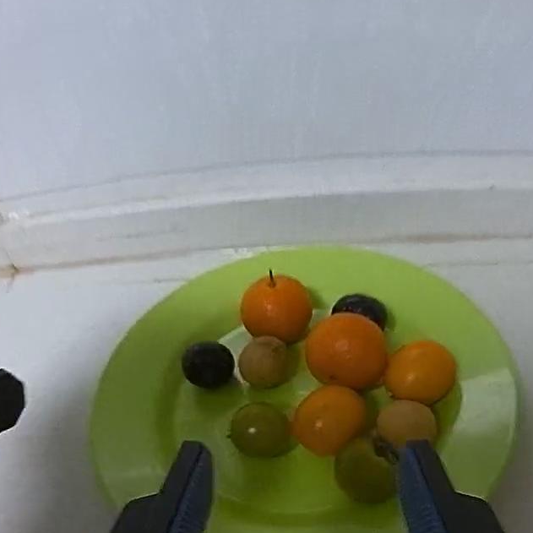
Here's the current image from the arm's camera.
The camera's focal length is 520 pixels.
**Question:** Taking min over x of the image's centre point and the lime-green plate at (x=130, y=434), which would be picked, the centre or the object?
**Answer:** the object

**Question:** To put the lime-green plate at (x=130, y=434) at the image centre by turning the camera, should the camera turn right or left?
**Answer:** left

